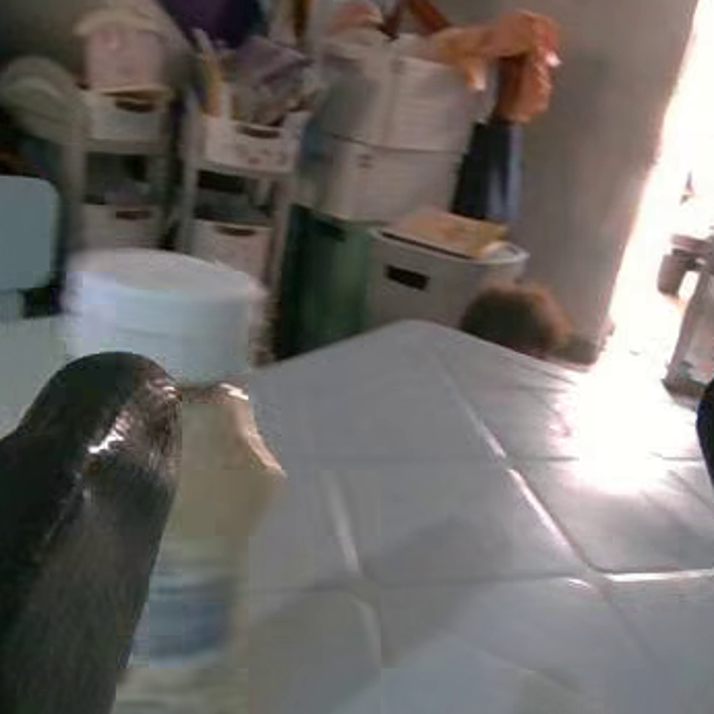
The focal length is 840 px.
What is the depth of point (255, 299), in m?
0.173
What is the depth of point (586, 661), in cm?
30.0
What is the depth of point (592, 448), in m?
0.503
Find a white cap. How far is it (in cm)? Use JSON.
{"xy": [176, 309], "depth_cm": 16.0}
